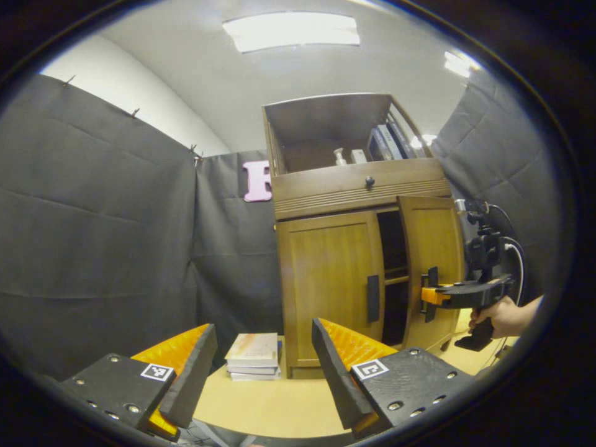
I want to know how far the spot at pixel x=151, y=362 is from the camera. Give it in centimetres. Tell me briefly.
The distance from the camera to the spot at pixel x=151, y=362 is 6.3 centimetres.
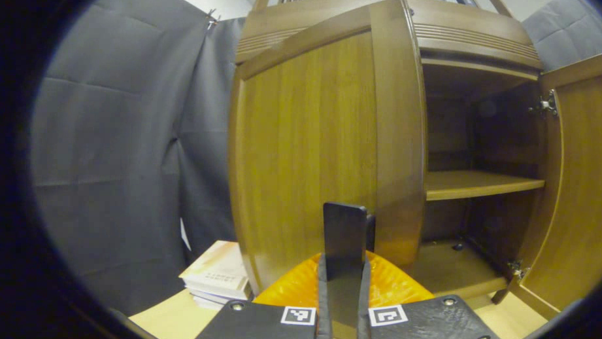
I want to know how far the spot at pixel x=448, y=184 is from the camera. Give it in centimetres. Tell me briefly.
The distance from the camera to the spot at pixel x=448, y=184 is 33.4 centimetres.
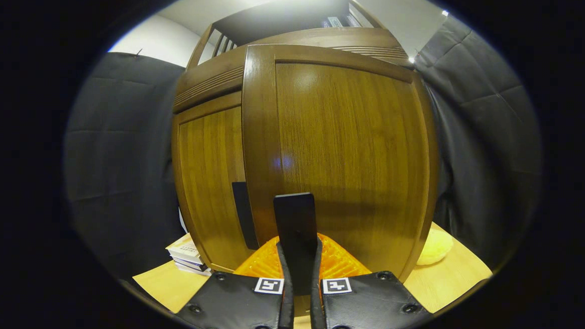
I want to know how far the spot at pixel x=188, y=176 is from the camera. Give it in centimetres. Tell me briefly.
The distance from the camera to the spot at pixel x=188, y=176 is 32.2 centimetres.
